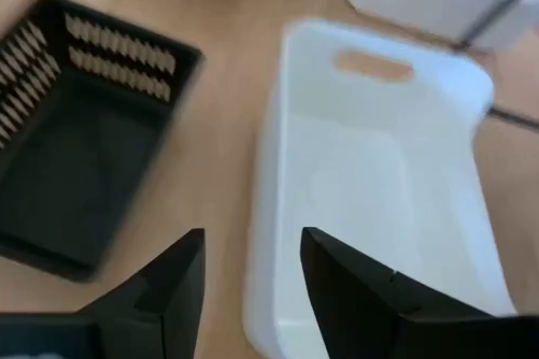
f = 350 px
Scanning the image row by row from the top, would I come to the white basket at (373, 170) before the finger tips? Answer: yes
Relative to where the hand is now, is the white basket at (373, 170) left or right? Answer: right
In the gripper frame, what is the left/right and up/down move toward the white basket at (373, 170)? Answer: 10.9 cm right, 3.1 cm down
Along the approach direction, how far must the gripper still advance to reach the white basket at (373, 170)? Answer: 16.1 cm
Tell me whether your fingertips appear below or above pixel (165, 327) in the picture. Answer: above
